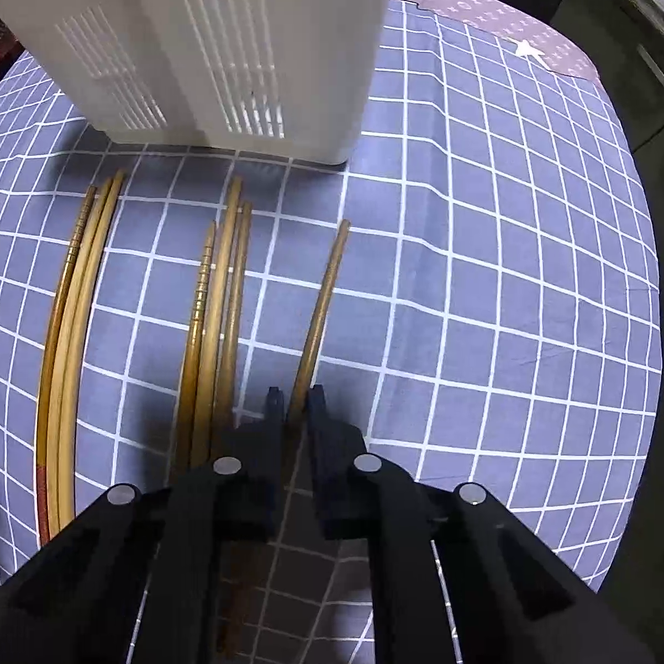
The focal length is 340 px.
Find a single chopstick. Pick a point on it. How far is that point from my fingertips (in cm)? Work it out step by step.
Where the fingertips would meet: at (293, 412), depth: about 12.9 cm
Single chopstick: at (321, 307), depth: about 13.5 cm
Ahead = object depth - fingertip depth = 13.5 - 12.9 = 0.6 cm
Right of the fingertips: about 1.1 cm
Down from the fingertips: about -4.1 cm
Total distance = sqrt(ahead^2 + right^2 + down^2) = sqrt(0.6^2 + 1.1^2 + (-4.1)^2) = 4.3 cm
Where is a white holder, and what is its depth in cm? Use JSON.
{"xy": [210, 48], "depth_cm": 8.1}
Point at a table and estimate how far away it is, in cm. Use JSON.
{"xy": [486, 285], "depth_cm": 13.3}
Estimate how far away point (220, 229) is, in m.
0.143
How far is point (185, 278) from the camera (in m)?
0.140
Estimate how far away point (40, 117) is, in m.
0.166
